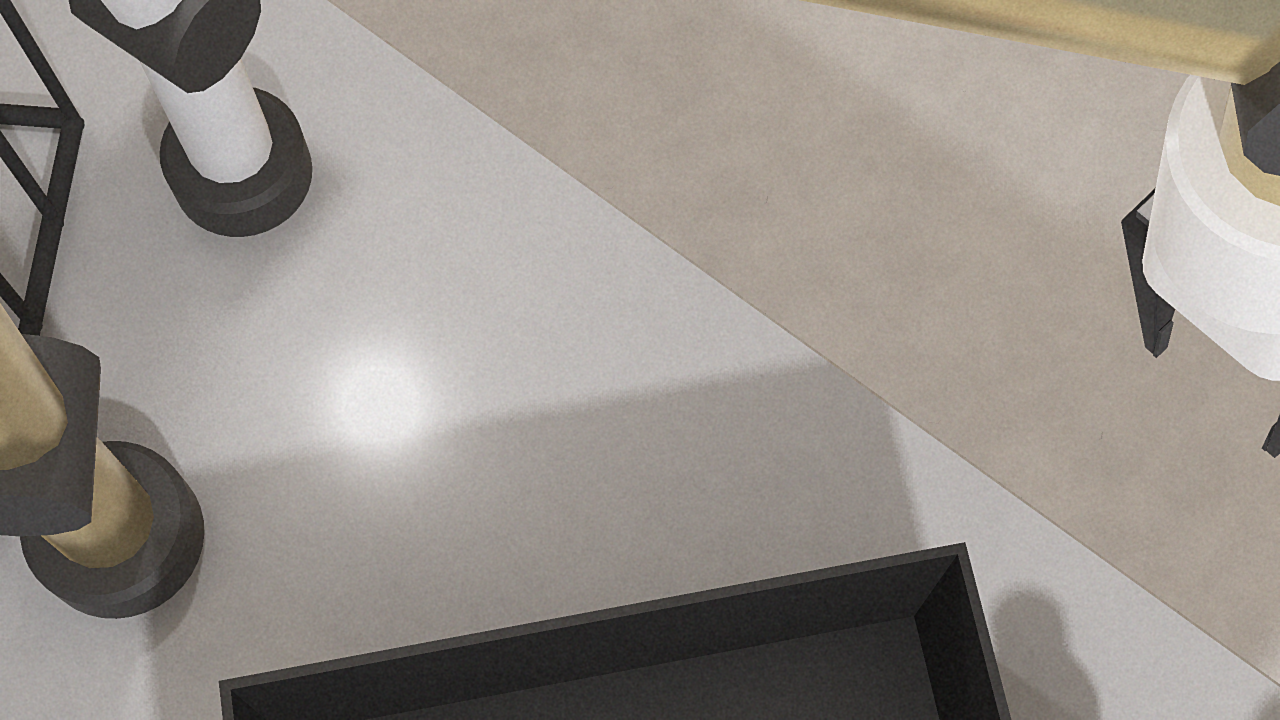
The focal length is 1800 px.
> What's the distance from my viewpoint to the spot at (x=664, y=635)?
A: 466 mm
B: 1251 mm
C: 763 mm
D: 284 mm
C
> Report the point-to-point distance between the spot at (x=0, y=538) and the spot at (x=274, y=189).
A: 208 mm
B: 442 mm
A
> Estimate how far from the lens the spot at (x=0, y=538) is.
A: 5519 mm
B: 844 mm
C: 2952 mm
D: 1578 mm
B
